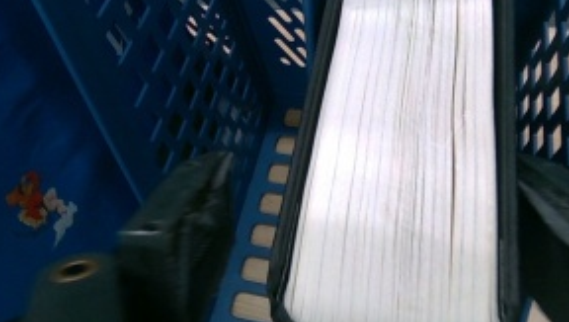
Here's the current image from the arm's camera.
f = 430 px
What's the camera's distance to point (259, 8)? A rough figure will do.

The depth is 25 cm.

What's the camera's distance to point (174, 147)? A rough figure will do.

The depth is 21 cm.

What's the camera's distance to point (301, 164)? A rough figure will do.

The depth is 9 cm.

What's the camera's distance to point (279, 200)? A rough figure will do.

The depth is 31 cm.

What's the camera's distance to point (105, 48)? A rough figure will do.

The depth is 16 cm.

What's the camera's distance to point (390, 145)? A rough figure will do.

The depth is 9 cm.

